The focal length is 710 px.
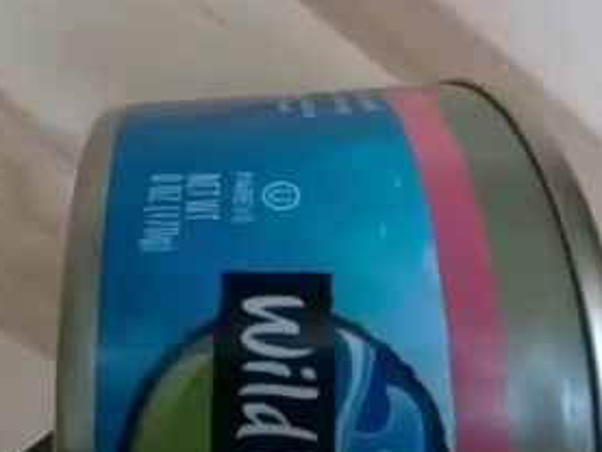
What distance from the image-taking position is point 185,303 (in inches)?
2.43

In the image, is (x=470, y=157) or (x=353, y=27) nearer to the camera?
(x=470, y=157)

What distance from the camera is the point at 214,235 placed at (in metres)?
0.065

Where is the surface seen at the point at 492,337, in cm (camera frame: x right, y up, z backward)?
(1.6, -1.0, -6.2)

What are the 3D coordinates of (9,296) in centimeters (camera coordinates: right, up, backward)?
(-6.1, -1.5, -14.0)

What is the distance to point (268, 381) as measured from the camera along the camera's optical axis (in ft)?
0.195

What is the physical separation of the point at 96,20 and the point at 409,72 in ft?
0.179

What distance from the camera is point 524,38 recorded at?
0.129m

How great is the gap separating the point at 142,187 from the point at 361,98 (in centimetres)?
2.9

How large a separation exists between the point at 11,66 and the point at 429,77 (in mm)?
73

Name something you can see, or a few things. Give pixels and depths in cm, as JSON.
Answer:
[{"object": "blue-labelled tin", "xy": [346, 392], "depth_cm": 6.0}]

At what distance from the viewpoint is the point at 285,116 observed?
79mm

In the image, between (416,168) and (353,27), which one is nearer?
(416,168)

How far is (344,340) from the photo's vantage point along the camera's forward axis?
61 mm

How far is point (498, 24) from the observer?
0.419ft

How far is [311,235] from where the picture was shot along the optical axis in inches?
2.57
